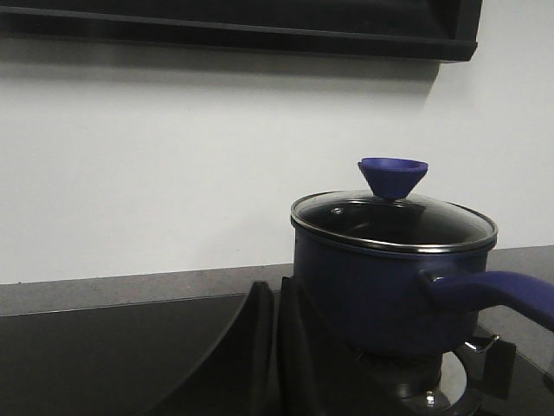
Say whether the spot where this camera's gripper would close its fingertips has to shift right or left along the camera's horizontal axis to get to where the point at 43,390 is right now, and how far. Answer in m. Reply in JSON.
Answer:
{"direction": "left", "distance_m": 0.201}

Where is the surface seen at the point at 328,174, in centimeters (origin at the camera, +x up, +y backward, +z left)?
(2.4, -63.1, -7.6)

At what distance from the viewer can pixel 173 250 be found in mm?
602

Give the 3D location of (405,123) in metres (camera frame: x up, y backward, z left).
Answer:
(0.101, -0.644, -0.192)

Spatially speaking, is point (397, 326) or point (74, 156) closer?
point (397, 326)

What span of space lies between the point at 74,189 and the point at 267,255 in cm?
27.8

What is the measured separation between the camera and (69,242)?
1.852 feet

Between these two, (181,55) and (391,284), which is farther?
(181,55)

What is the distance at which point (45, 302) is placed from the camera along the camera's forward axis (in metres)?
0.517

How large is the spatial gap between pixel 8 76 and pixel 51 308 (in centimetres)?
27.5

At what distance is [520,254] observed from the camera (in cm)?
72.4

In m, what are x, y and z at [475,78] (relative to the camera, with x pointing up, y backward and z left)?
(0.171, -0.655, -0.301)

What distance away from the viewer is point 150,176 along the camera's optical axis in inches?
22.37

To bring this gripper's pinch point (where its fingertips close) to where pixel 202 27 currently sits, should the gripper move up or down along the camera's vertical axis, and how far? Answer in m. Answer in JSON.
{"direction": "up", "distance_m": 0.215}

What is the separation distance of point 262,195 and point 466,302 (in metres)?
0.381

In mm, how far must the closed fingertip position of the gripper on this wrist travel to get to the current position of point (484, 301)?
180

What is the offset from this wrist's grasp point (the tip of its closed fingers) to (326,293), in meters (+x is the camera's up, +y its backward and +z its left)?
(-0.046, -0.214, -0.039)

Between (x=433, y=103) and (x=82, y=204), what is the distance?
517 millimetres

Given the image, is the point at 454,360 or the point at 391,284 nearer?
the point at 391,284

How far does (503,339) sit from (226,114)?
16.77 inches

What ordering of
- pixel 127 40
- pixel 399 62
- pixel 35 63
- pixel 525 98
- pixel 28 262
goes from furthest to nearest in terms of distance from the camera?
pixel 525 98 > pixel 399 62 > pixel 28 262 > pixel 35 63 > pixel 127 40

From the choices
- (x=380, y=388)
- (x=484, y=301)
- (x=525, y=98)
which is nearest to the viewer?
(x=380, y=388)

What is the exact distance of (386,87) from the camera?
0.623m

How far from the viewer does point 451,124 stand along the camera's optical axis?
26.10 inches

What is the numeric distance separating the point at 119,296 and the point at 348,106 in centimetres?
40.0

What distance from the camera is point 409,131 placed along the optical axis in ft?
2.127

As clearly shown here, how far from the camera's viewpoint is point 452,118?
66.1 centimetres
